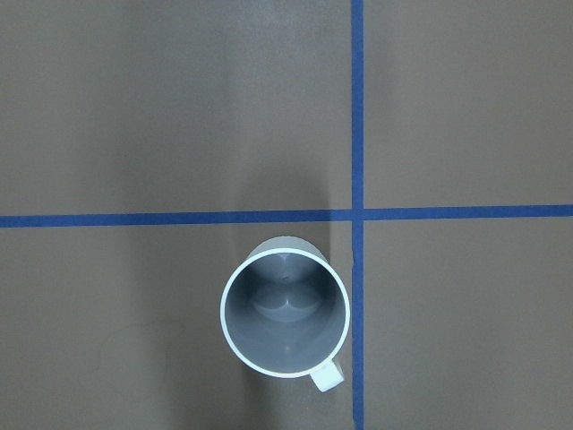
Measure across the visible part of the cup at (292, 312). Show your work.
Real size ≈ 8.2 cm
Edges: (220, 305), (349, 318)
Size in pixels = √((349 − 220)² + (318 − 305)²) = 130 px
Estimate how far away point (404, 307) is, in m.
0.36
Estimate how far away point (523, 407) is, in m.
0.37
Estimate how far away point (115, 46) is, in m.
0.34
